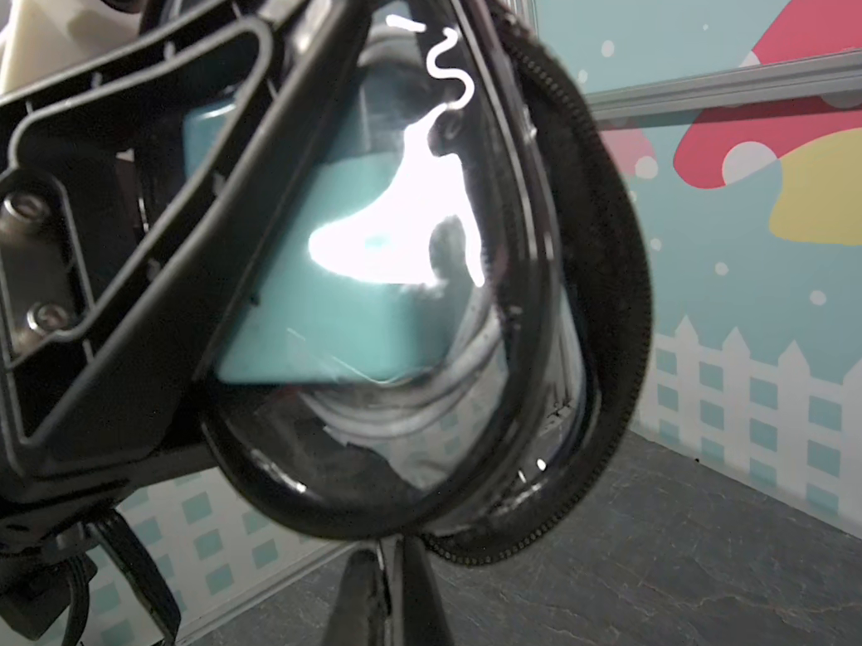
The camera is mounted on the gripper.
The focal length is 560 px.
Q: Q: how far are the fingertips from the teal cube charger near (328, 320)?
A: 4.6cm
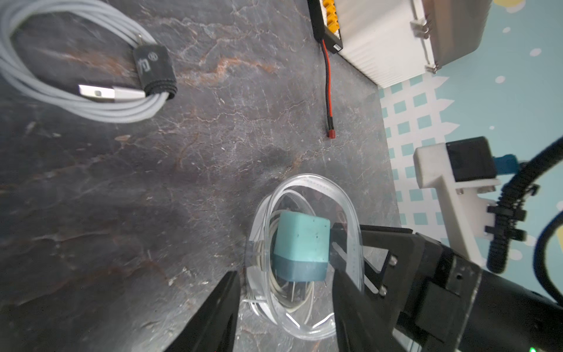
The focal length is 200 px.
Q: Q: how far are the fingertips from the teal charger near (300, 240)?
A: 5.2cm
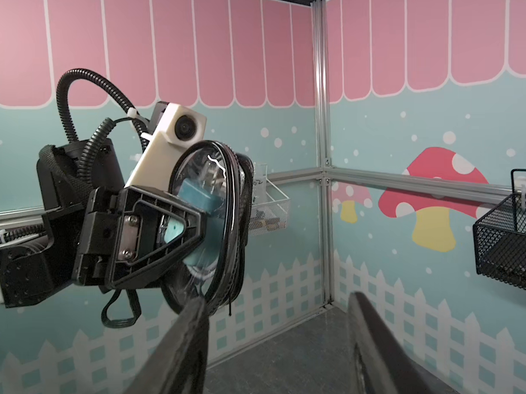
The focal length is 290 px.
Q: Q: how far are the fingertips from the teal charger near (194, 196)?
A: 10.9cm
